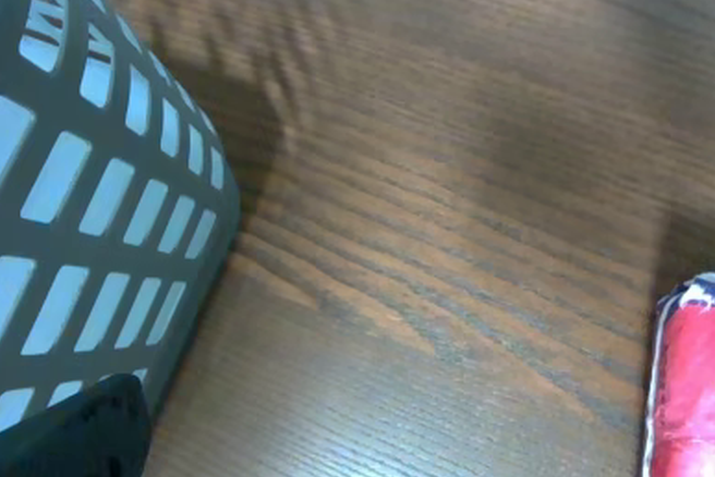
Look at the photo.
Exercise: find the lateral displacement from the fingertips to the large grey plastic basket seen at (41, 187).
Best guess: 3.9 in left.
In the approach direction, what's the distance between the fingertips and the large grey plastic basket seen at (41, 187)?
2.6 in more.
